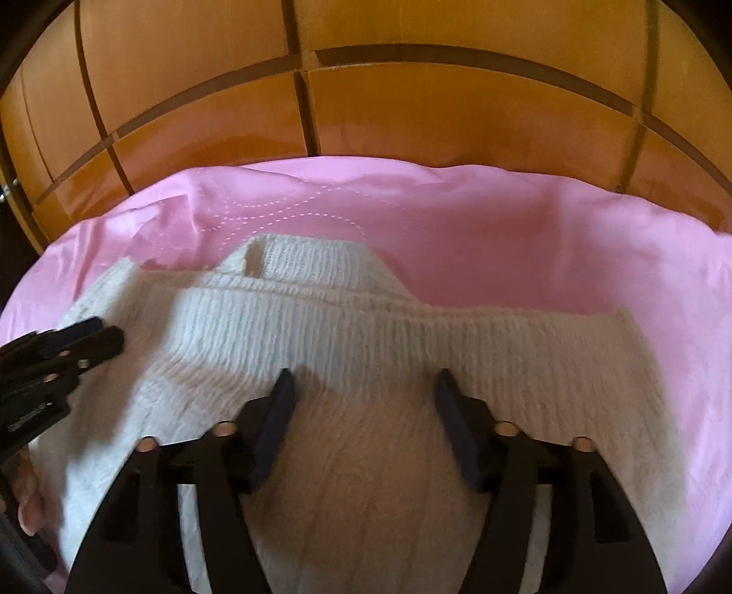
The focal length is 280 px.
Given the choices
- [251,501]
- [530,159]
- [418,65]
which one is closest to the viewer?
[251,501]

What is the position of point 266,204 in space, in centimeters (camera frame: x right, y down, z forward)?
(-9.8, -10.0, 25.4)

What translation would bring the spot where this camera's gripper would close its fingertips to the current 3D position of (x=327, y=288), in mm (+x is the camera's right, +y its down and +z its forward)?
(-20, -45, 5)

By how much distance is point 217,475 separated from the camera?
0.055m

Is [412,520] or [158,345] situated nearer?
[412,520]

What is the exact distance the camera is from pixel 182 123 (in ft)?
0.859

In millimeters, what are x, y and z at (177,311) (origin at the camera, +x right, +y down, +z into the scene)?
(-105, 3, 132)

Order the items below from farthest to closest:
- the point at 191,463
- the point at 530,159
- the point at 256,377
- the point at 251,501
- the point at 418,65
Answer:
the point at 530,159
the point at 418,65
the point at 256,377
the point at 251,501
the point at 191,463

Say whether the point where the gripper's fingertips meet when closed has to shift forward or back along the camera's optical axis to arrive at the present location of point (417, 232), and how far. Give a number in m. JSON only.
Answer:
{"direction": "forward", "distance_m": 0.072}

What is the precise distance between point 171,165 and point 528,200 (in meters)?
0.468

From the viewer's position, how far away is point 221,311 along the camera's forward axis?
0.423 ft

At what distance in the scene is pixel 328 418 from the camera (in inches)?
4.04

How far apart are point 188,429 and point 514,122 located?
13.98 inches

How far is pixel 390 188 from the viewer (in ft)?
0.821

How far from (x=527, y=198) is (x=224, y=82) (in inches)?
13.83

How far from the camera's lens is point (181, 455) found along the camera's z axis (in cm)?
6.3

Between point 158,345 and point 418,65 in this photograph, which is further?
point 418,65

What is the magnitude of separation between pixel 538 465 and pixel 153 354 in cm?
17.6

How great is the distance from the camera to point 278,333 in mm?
122

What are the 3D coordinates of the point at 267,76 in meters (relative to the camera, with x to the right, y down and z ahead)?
(-0.107, -0.250, 0.218)

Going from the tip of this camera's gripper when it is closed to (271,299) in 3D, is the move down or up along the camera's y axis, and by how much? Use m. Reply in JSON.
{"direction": "up", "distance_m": 0.040}

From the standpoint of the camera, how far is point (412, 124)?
246 millimetres

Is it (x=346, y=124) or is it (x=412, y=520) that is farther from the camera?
(x=346, y=124)

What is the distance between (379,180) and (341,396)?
22.4 centimetres

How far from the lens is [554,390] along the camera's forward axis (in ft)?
0.331

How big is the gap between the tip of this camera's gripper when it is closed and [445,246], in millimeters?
113

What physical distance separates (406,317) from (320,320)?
3.8cm
